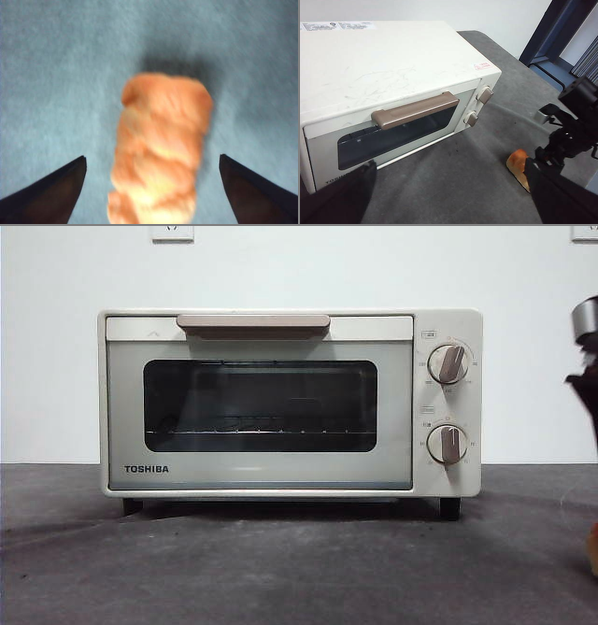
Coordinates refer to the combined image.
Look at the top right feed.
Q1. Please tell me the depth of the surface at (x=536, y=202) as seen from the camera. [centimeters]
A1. 11cm

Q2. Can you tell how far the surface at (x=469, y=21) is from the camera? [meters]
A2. 1.04m

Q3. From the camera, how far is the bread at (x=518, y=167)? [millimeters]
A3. 513mm

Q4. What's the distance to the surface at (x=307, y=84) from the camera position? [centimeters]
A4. 26cm

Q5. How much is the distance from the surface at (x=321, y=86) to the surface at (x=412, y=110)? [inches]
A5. 4in

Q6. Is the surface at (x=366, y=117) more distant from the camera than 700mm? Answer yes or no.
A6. no

